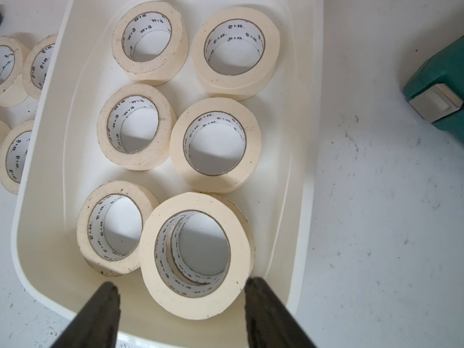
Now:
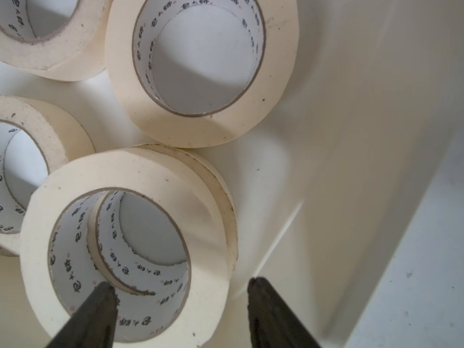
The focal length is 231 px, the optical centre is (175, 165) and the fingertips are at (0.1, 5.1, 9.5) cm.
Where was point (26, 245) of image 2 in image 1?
[142, 248]
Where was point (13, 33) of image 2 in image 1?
[121, 150]
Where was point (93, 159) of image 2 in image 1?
[173, 198]
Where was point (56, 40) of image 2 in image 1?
[145, 150]
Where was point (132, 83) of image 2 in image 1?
[184, 163]
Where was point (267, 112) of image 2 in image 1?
[254, 167]
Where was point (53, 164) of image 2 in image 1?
[145, 212]
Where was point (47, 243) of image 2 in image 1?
[153, 245]
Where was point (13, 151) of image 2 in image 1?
[110, 216]
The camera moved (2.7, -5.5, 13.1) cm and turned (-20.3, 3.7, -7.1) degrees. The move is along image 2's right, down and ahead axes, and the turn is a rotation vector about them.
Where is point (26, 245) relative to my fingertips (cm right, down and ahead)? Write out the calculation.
Same point in image 1: (142, 248)
Lens distortion: small
Corrected for the turn = (142, 248) rotated by (20.3, -3.7, 7.1) degrees = (124, 158)
Disparity in x = 124 - 26 = 98 px
Pixels from centre = 124 - 175 = -51 px
Depth = (focal length * move right - pixels from centre * move ahead) / disparity = (231 * 2.7 - (-51) * 13.1) / 98 = (623.7 - (-668.1)) / 98 = 1291.8 / 98 = 13.2 cm
Right of the camera ~ -8.6 cm
Down from the camera ~ 4.3 cm
From the fingertips = (right, down, depth) - fingertips = (-8.6, 4.3, 13.2) - (0.1, 5.1, 9.5) = (-8.7, -0.8, 3.7) cm
Would closing now pinch that exact spot? no
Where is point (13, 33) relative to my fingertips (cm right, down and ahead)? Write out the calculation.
Same point in image 1: (121, 150)
Lens distortion: small
Corrected for the turn = (121, 150) rotated by (20.3, -3.7, 7.1) degrees = (107, 52)
Disparity in x = 107 - 13 = 94 px
Pixels from centre = 107 - 175 = -68 px
Depth = (focal length * move right - pixels from centre * move ahead) / disparity = (231 * 2.7 - (-68) * 13.1) / 94 = (623.7 - (-890.8)) / 94 = 1514.5 / 94 = 16.1 cm
Right of the camera ~ -11.4 cm
Down from the camera ~ -8.5 cm
From the fingertips = (right, down, depth) - fingertips = (-11.4, -8.5, 16.1) - (0.1, 5.1, 9.5) = (-11.5, -13.6, 6.6) cm
Would closing now pinch that exact spot? no
